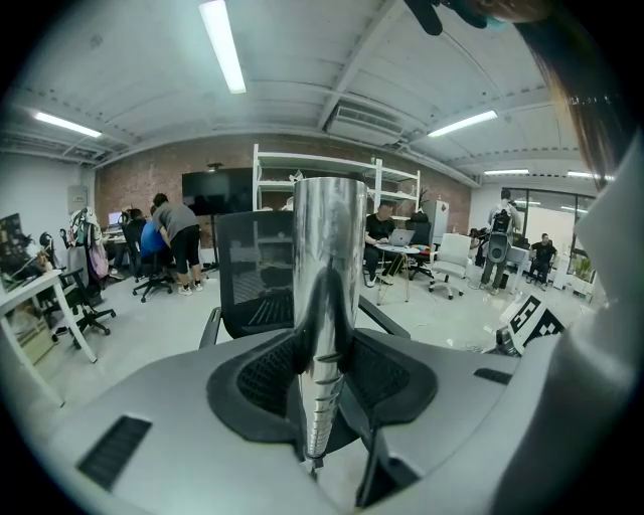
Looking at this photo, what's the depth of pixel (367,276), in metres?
approximately 2.36m

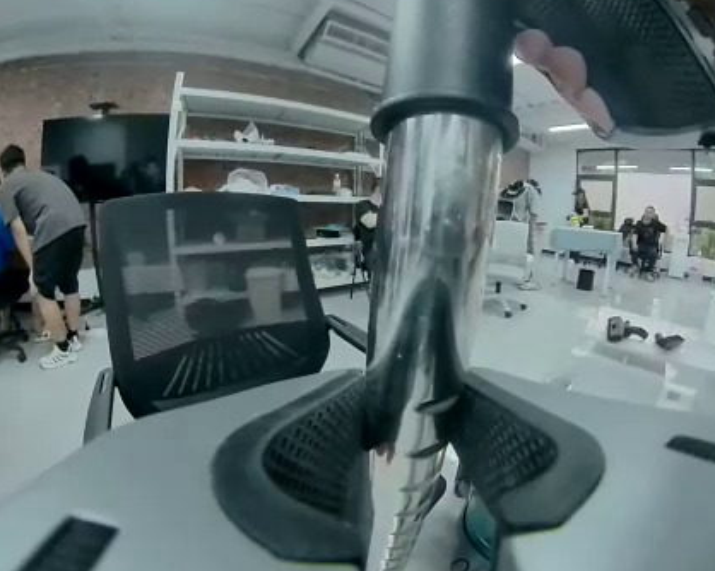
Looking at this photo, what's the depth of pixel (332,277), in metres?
approximately 2.84m

